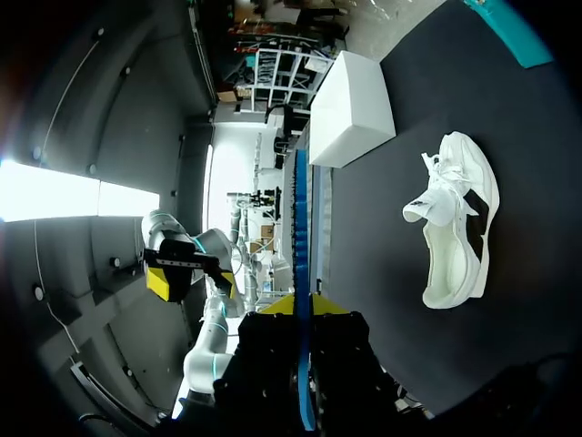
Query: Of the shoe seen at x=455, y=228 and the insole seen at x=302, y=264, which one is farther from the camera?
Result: Farther: the shoe
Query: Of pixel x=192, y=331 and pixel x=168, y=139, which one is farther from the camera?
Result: Farther: pixel x=192, y=331
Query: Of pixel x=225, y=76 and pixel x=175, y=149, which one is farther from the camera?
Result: Farther: pixel x=175, y=149
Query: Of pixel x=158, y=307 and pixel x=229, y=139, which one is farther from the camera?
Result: Farther: pixel x=229, y=139
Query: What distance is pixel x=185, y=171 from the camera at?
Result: Roughly 13.3 feet.
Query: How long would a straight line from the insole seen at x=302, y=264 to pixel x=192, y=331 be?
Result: Just about 19.8 feet.
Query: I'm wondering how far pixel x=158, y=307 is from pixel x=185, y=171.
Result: 10.8 feet
